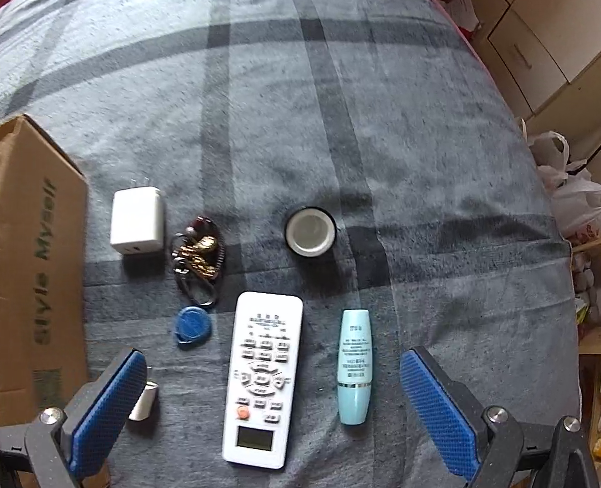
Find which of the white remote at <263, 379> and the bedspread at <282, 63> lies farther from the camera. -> bedspread
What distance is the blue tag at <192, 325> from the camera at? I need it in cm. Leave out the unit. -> 22.2
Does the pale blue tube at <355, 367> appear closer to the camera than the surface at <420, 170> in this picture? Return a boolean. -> True
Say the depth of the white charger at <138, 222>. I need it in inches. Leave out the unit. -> 8.8
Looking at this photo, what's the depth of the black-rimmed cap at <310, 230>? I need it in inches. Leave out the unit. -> 8.6
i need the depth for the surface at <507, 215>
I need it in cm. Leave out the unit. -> 26.1
